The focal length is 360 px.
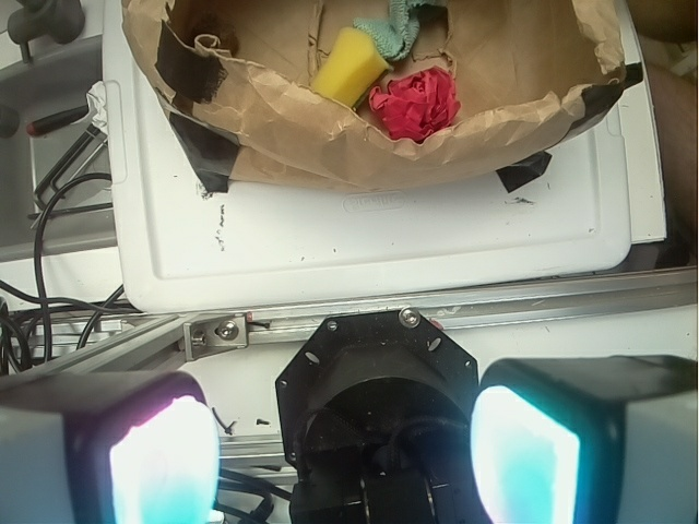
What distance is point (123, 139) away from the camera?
0.290 meters

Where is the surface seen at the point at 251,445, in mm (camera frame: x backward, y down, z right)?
(-283, 143, -64)

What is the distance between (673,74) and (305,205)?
1.121 ft

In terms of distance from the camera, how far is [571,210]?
0.273m

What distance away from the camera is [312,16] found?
28.0cm

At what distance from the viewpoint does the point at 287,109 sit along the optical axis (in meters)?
0.157

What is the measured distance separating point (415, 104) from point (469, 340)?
0.585 feet

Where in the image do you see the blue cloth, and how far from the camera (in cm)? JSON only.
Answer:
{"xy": [402, 25], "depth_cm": 25.1}

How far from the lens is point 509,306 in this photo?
0.894 ft

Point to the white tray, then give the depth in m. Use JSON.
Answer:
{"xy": [359, 245], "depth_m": 0.278}

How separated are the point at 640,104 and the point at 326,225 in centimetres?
28.1

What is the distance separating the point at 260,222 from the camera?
0.282 m

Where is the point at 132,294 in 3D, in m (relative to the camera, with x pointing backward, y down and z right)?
(-0.286, 0.022, -0.161)

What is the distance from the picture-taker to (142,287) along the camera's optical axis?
0.284 metres

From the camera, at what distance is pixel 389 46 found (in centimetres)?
25.1

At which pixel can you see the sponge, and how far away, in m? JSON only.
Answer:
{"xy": [348, 62], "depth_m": 0.252}

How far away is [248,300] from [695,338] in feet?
1.219
